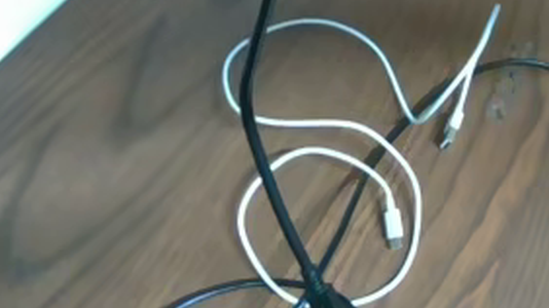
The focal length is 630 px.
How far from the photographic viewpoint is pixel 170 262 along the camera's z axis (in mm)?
376

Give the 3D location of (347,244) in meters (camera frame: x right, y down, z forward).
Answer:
(0.045, 0.056, 0.386)

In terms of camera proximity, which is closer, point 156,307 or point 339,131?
point 156,307

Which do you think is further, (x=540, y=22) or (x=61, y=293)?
(x=540, y=22)

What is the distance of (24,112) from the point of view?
0.425m

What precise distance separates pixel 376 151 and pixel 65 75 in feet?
0.712

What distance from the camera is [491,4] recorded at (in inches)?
19.44

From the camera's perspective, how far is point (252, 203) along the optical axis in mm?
397

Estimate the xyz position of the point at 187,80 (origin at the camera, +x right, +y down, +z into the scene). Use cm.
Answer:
(-5.9, -5.0, 44.4)

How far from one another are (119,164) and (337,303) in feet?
0.531

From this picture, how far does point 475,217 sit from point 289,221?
0.395 ft

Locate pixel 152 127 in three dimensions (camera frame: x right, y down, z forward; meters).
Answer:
(-0.079, -0.017, 0.423)

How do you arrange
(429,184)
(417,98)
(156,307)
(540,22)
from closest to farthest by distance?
(156,307), (429,184), (417,98), (540,22)

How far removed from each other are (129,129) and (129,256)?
0.088m

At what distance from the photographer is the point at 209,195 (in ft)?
1.311

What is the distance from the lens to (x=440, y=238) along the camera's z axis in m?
0.390

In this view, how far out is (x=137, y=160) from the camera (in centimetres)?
41.0

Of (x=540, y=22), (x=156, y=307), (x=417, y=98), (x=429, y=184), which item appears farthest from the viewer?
(x=540, y=22)

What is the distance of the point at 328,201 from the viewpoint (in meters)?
0.400

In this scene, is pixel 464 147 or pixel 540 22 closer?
pixel 464 147

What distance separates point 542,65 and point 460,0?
8.3 centimetres

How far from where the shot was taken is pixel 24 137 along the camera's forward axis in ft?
1.364

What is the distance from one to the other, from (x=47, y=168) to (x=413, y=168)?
0.765ft
